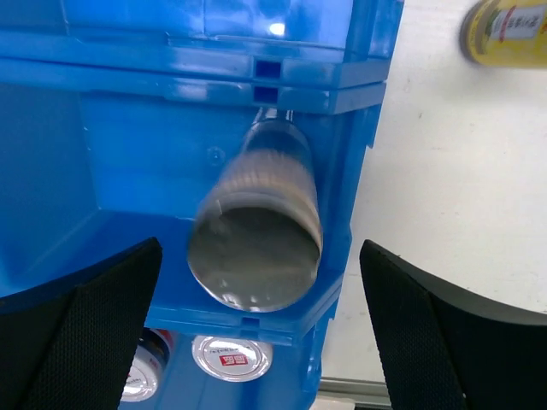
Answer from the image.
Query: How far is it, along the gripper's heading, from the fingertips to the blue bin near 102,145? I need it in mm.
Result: ~139 millimeters
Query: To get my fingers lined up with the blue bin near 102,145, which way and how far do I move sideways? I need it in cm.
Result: 14.0 centimeters left
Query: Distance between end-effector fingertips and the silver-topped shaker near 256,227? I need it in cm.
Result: ~1.8 centimeters
